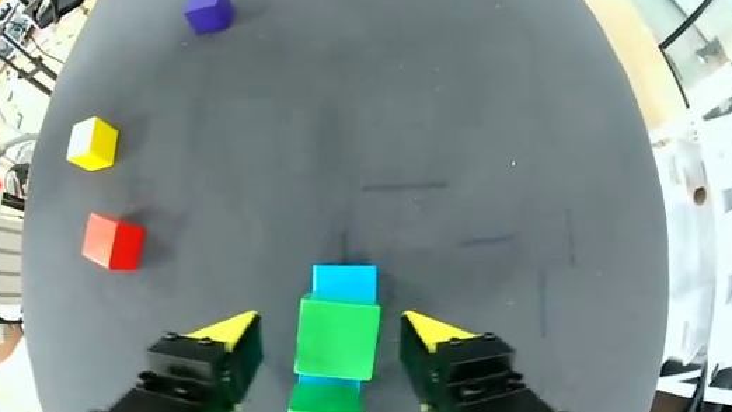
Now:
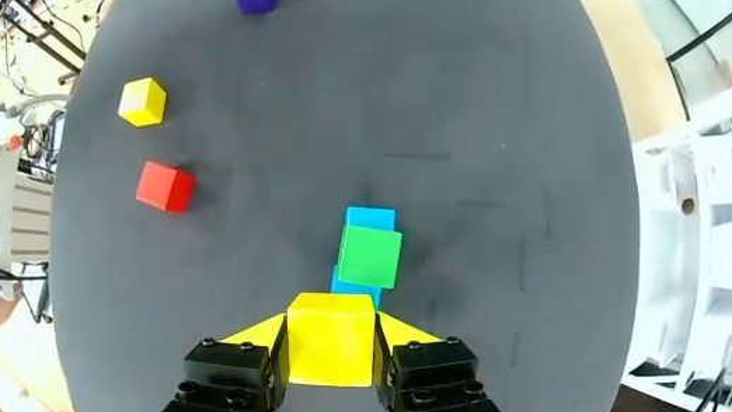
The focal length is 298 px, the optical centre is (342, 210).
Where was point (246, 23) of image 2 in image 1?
[199, 46]
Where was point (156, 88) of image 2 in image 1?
[103, 128]
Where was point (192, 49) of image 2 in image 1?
[144, 81]
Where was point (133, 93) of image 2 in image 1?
[80, 135]
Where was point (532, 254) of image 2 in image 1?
[551, 288]
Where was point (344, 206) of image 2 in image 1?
[313, 258]
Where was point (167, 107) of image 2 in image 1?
[118, 147]
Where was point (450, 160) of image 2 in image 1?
[445, 186]
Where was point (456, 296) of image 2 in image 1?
hidden
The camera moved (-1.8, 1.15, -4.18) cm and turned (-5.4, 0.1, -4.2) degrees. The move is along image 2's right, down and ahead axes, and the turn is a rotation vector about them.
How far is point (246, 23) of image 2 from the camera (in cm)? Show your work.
Same point in image 1: (199, 46)
Lens distortion: too large to triangulate
Estimated depth ≈ 22.5 cm
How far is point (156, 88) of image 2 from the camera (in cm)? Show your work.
Same point in image 1: (103, 128)
Lens distortion: too large to triangulate
Estimated depth ≈ 19.7 cm
